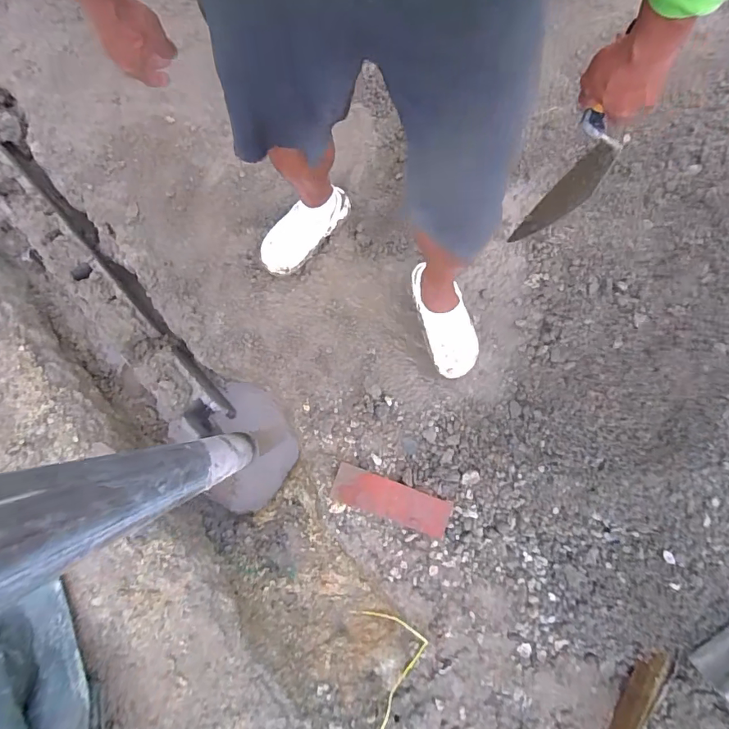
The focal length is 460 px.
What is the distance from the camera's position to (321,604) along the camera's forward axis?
109.7 cm

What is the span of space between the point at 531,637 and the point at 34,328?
133.7 centimetres

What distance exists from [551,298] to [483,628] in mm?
744

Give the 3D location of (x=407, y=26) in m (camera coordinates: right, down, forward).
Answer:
(0.040, -0.321, 0.429)

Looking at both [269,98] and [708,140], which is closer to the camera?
[269,98]

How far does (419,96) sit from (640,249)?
33.27 inches

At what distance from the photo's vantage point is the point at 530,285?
1132mm

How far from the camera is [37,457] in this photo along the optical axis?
3.264ft

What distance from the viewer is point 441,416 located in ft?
3.46

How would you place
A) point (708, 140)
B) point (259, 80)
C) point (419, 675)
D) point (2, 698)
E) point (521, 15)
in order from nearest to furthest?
point (521, 15) → point (259, 80) → point (2, 698) → point (419, 675) → point (708, 140)

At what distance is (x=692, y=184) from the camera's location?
1.08 meters

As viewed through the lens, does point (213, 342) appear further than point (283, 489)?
No

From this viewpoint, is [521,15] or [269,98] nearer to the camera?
[521,15]

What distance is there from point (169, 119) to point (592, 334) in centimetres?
119.9

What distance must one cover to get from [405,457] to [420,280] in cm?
39.2

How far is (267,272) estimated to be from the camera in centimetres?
111.6

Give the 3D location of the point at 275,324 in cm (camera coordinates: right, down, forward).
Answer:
(-21.5, -9.7, 108.7)

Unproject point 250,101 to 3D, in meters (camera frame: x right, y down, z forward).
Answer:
(-0.150, -0.345, 0.588)

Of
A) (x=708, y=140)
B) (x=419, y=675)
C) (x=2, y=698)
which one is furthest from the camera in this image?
(x=708, y=140)

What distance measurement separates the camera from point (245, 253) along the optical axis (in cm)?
111.9

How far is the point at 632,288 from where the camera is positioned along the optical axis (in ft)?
3.52

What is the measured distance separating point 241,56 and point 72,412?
2.842ft

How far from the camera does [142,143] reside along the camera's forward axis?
1.20 meters
